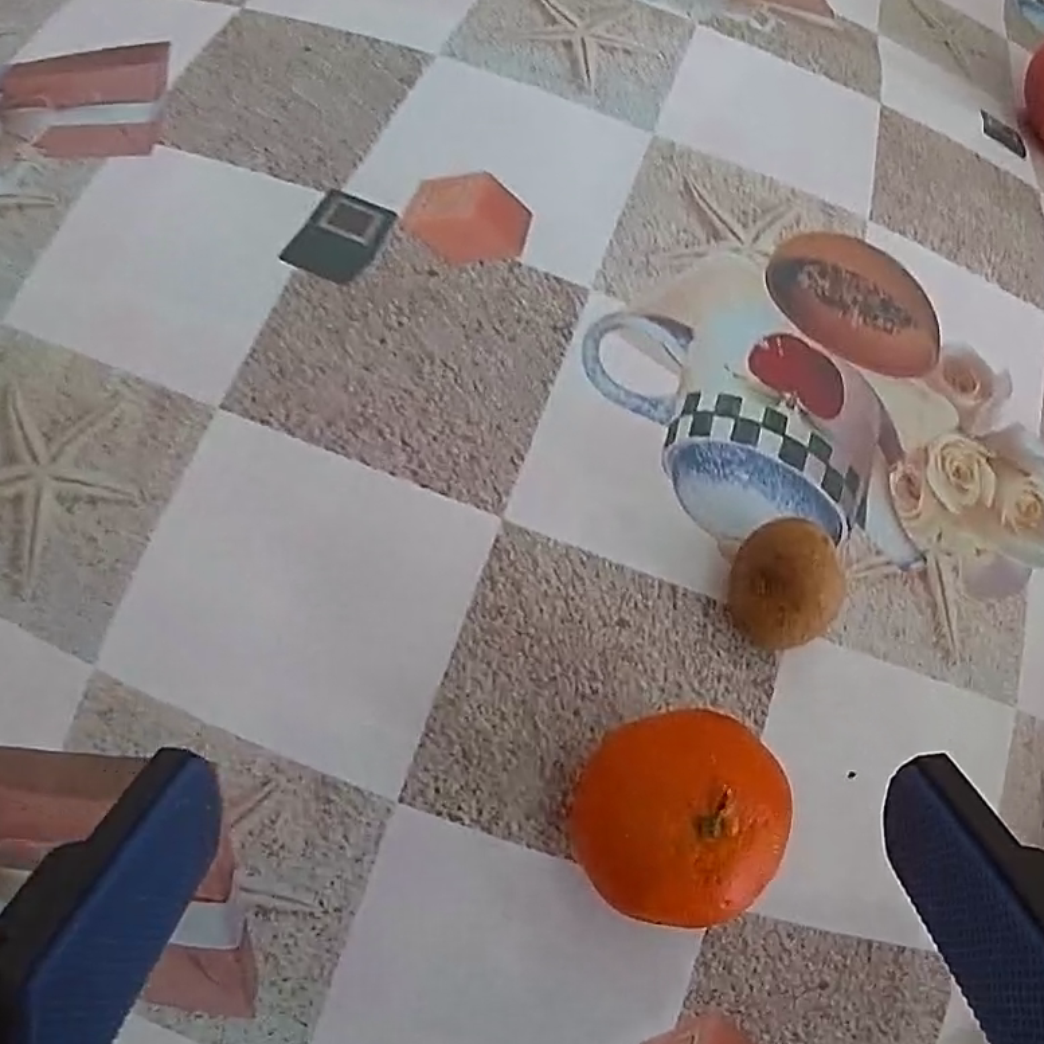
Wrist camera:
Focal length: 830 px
What's the small brown fruit seen at (784, 582)'s width?
1.0 inches
How do the orange mandarin seen at (683, 816) and the small brown fruit seen at (784, 582) compare, which is closer to the camera?
the orange mandarin
